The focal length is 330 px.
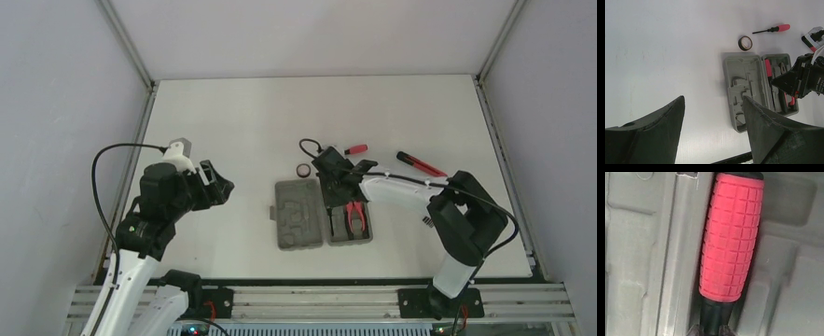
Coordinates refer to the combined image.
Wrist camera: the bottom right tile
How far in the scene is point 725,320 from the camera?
142 millimetres

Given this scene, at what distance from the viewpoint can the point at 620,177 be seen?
152 mm

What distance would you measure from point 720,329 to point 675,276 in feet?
0.102

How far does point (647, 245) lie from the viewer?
0.158 meters

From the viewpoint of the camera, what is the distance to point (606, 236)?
0.159 metres

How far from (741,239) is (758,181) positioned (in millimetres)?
23

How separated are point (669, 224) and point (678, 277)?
2.4 cm

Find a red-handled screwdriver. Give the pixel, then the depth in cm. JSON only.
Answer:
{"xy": [730, 236], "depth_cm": 12.6}

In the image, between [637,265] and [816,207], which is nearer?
[816,207]

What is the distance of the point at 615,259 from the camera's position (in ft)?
0.528

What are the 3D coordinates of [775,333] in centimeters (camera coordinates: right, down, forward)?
(2.9, 3.7, 14.9)

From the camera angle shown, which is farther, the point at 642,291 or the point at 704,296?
the point at 642,291

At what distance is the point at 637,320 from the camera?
16.8 cm

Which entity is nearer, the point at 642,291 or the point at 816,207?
the point at 816,207

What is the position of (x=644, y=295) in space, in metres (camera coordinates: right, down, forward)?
(-0.033, 0.020, 0.153)

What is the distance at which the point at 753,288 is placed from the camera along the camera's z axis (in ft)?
0.476

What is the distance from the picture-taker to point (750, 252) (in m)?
0.133
